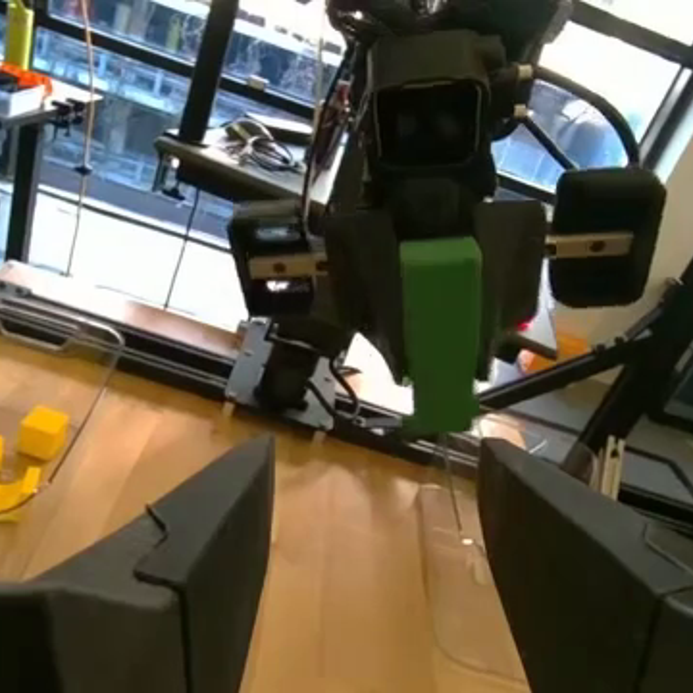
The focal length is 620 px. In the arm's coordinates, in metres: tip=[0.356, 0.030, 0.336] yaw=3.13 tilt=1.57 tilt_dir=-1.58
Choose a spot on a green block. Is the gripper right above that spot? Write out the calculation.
Green block: at (439, 262)
Going straight down, the gripper lands: below the image
Offset right in the image ≈ 0.029 m
Offset up in the image ≈ 0.119 m
Image right, in the arm's axes = (cos(yaw), sin(yaw)) = (cos(3.13), sin(3.13)) = (-1.000, 0.012)
Image up, in the arm's axes = (-sin(yaw), cos(yaw)) = (-0.012, -1.000)
Move = offset right × image right + offset up × image up = 0.029 × (-1.000, 0.012) + 0.119 × (-0.012, -1.000) = (-0.030, -0.119) m
New position = tip + move = (0.356, 0.030) + (-0.030, -0.119) = (0.326, -0.089) m
Distance to move = √((-0.030)² + (-0.119)²) = 0.123 m
Lined up (within 0.02 m)? 0.123 ≥ 0.02, so no
